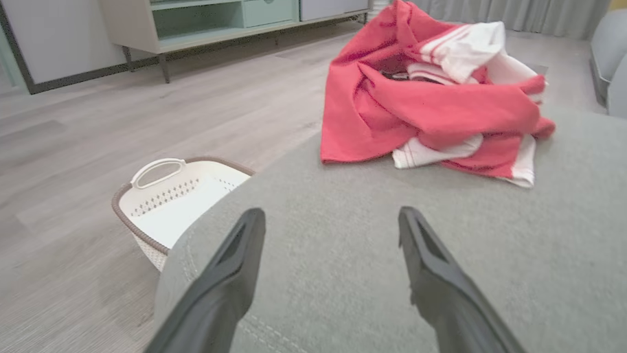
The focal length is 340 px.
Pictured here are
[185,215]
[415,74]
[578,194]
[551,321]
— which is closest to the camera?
[551,321]

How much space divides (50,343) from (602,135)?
0.835 m

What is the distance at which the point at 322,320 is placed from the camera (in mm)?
185

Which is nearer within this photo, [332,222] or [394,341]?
[394,341]

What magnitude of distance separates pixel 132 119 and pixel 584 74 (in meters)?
2.379

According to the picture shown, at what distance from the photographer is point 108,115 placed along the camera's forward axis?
1.347 metres

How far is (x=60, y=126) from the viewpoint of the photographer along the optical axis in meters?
1.262

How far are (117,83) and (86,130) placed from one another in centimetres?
55.1

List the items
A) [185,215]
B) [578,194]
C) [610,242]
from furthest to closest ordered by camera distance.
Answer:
[185,215], [578,194], [610,242]

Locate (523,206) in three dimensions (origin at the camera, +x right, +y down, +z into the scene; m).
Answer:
(0.154, 0.022, 0.237)

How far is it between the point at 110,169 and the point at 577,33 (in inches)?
144.18

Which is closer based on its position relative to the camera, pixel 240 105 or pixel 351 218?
pixel 351 218

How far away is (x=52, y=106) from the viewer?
1437 mm

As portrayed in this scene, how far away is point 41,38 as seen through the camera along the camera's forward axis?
149.7 centimetres

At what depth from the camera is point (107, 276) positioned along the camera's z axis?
67.2cm

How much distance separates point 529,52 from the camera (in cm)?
232.9

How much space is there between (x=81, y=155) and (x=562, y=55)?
285.8 cm

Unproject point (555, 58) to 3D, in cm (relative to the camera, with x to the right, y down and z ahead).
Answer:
(164.3, -80.3, 219.6)

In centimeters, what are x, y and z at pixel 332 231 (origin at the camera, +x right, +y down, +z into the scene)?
(1.4, 3.9, 23.6)

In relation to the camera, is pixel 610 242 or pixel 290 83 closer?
pixel 610 242

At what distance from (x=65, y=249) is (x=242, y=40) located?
202.0 centimetres

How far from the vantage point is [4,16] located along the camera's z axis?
4.500 ft

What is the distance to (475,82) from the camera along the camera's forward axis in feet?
0.946
